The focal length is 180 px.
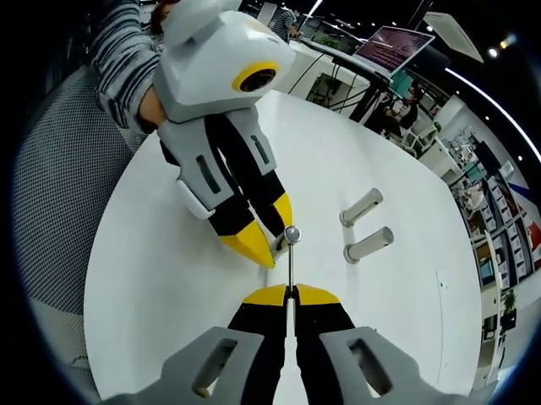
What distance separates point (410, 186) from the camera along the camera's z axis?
389 mm

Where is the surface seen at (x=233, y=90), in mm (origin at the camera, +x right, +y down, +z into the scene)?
(-27, -65, 82)

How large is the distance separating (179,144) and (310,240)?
0.534 feet

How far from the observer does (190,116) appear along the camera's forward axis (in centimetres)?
8.6

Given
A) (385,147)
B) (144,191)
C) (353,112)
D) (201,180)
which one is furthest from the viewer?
(353,112)

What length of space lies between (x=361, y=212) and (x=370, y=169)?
0.595 feet

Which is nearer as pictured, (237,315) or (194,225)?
(237,315)

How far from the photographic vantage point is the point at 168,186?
0.567ft

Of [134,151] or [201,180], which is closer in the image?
[201,180]

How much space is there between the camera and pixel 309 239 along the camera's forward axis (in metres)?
0.201

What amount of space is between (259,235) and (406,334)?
268 millimetres

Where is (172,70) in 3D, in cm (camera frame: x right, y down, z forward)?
(-5.4, -6.8, 5.7)

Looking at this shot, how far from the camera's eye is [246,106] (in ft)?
0.404

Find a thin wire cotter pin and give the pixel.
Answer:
(292, 264)

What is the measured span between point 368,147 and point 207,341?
469 millimetres

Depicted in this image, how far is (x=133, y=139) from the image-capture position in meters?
0.193

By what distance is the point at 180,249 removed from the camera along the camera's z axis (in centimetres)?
14.6

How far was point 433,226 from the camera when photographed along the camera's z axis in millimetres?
342
